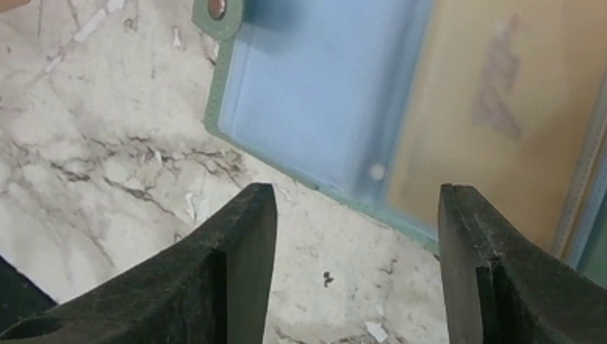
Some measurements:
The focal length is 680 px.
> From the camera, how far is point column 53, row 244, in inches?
approximately 13.9 inches
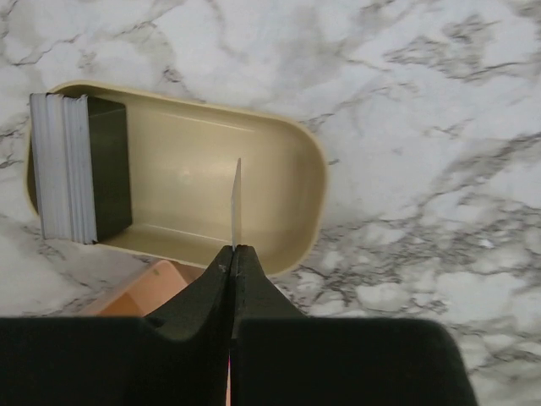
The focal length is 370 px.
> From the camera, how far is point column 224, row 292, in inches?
approximately 3.7 inches
